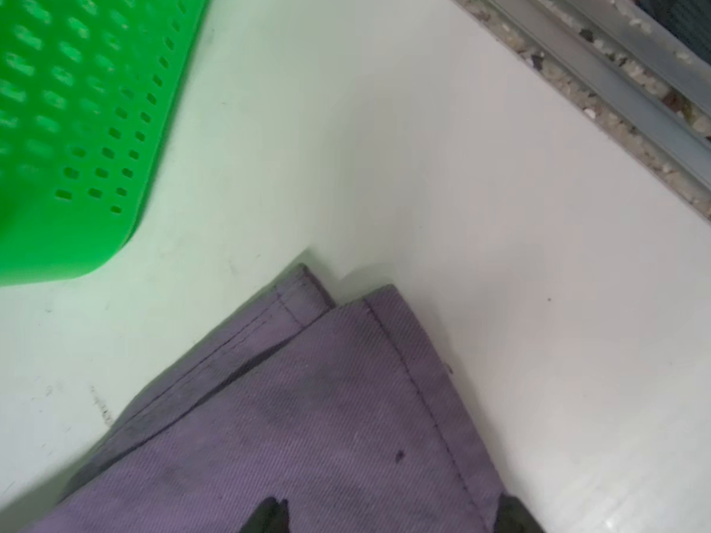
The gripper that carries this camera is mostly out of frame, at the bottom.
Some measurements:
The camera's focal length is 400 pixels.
Operator question: is the green basket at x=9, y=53 on the right of the gripper? Yes or no?
No.

camera image wise should i go up or down to be aiming at the green basket
Up.

How far is the green basket beyond where the jaws currently end, along the gripper axis? Round it. Don't use digits.
Six centimetres.

